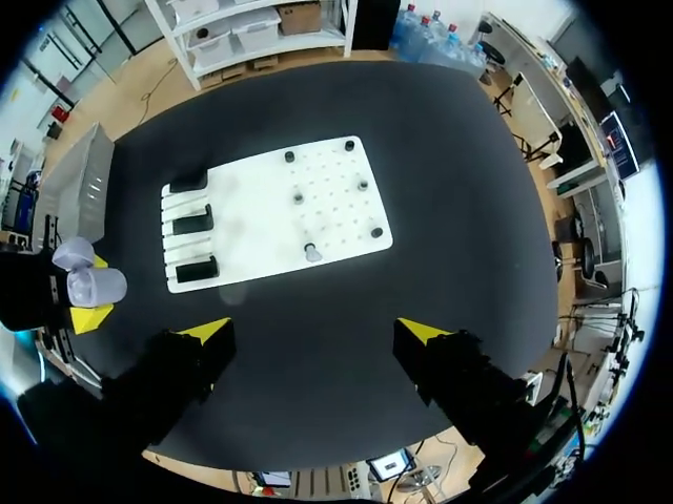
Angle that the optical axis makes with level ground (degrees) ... 82
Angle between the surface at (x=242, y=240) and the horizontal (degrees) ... 1
